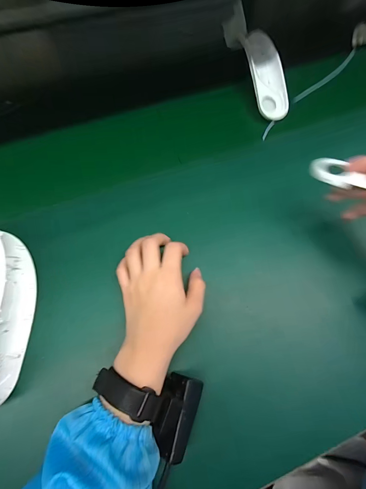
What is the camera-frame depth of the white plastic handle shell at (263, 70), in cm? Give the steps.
Edge pixels: (256, 29), (278, 121)
Physical size parallel to the image plane ≈ 16.2 cm
Size in pixels = √((278 - 256)² + (121 - 29)²) = 95 px
Focal length ≈ 240 px
Distance from the camera = focal length · physical size / size in pixels = 240 · 16.2 / 95 = 40.9 cm
